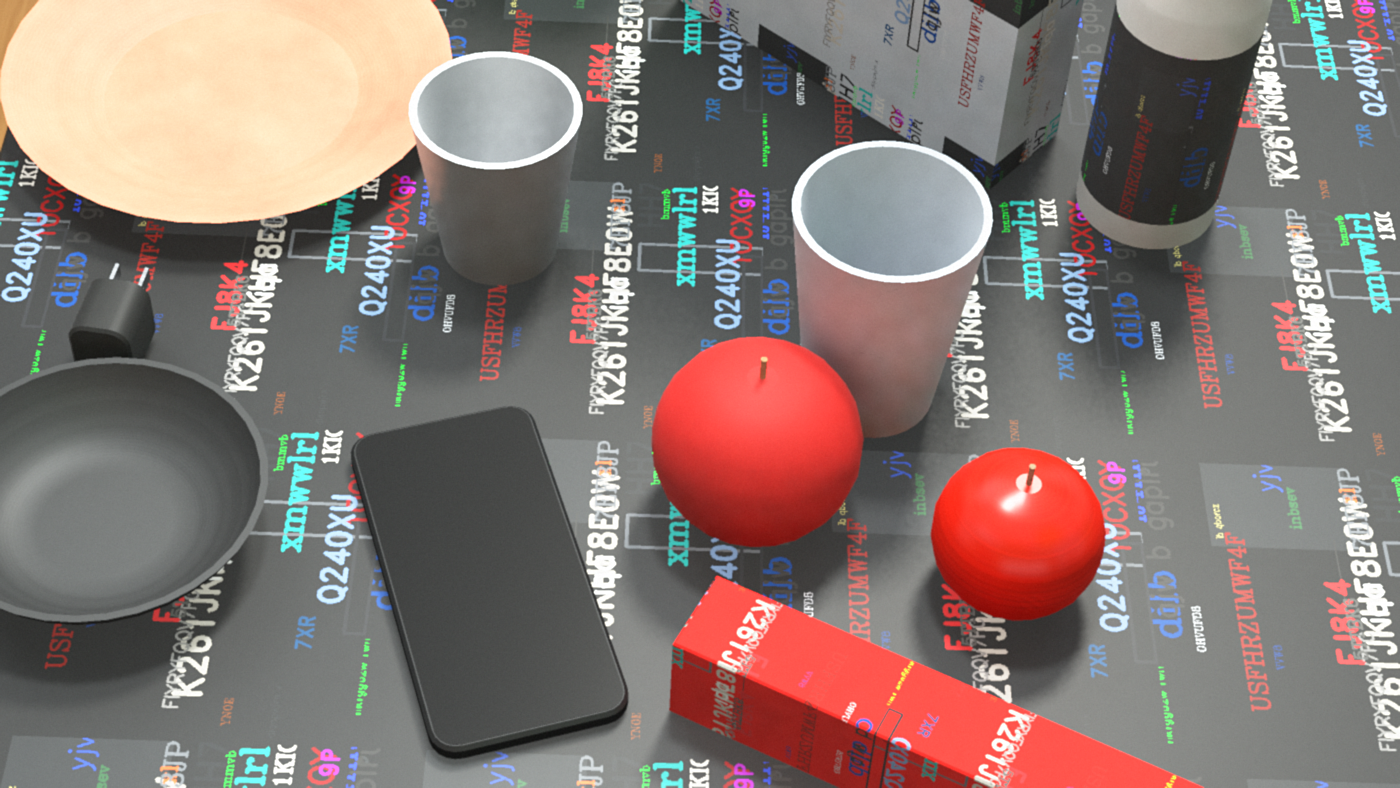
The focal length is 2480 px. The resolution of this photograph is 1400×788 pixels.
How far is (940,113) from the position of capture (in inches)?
44.03

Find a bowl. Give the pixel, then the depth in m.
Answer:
[120, 488], 0.987 m

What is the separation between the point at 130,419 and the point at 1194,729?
43.8cm

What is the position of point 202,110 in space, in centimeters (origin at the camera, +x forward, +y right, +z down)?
(113.4, -22.8, -13.0)

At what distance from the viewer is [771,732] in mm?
908

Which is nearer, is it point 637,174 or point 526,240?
point 526,240

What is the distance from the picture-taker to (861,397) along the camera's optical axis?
1003mm

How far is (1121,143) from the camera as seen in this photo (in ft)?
3.506

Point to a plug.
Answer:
(113, 319)

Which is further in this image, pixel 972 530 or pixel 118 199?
pixel 118 199

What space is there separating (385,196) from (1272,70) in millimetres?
428

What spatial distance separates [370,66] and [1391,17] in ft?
1.634

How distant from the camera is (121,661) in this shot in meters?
0.938

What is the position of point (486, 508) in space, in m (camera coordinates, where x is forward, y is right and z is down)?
(0.983, -0.085, 0.045)

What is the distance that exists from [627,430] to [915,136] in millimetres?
219

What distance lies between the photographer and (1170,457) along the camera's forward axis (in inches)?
40.34

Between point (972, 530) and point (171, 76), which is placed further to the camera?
point (171, 76)

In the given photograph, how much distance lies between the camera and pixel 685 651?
0.899 meters

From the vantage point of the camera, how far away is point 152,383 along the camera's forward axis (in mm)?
1000
